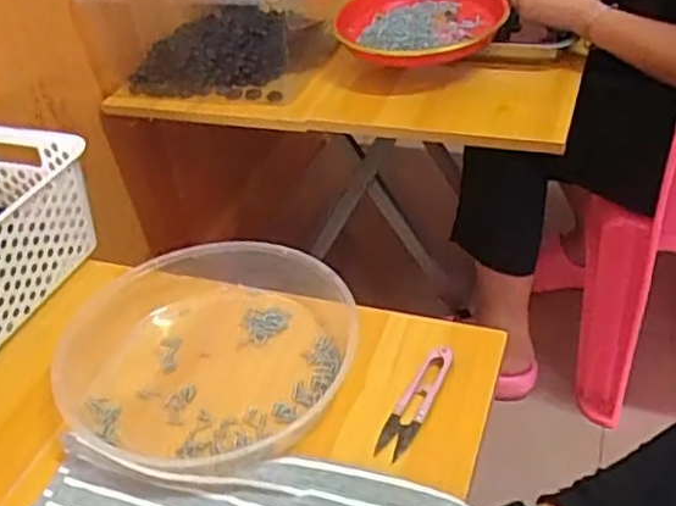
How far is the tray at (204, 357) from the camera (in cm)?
59.9
